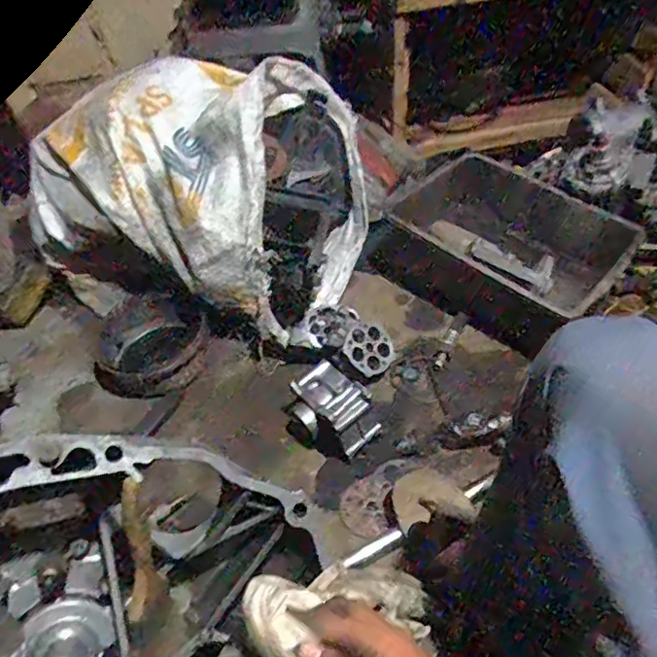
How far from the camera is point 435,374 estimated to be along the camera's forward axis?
0.944m

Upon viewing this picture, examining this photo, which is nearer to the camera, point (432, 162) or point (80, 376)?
point (80, 376)

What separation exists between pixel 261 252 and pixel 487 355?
0.408m

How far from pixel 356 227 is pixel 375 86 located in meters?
0.280

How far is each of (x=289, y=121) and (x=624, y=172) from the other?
568mm

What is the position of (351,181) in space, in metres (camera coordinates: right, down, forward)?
(0.041, -0.263, 1.027)

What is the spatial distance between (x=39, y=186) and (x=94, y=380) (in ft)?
1.210

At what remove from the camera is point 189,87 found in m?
0.958

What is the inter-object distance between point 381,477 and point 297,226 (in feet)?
1.472

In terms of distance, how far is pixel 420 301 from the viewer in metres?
1.049

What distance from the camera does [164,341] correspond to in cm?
97.4

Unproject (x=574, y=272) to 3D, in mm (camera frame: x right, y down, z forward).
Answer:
(458, -104, 1069)

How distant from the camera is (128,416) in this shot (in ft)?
3.151

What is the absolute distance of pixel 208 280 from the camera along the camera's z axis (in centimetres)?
92.3

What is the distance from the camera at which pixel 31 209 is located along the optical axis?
104.3cm

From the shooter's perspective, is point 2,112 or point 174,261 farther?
point 2,112

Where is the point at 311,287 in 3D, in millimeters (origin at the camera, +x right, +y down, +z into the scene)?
(-30, -73, 1019)

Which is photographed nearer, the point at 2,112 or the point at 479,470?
the point at 479,470

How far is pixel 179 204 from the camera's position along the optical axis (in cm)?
89.5

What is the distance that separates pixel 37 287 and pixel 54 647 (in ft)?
2.422

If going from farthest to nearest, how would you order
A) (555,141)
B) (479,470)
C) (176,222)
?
(555,141) → (176,222) → (479,470)

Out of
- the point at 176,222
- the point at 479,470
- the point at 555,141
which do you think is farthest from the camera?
the point at 555,141

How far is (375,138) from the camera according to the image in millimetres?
1143
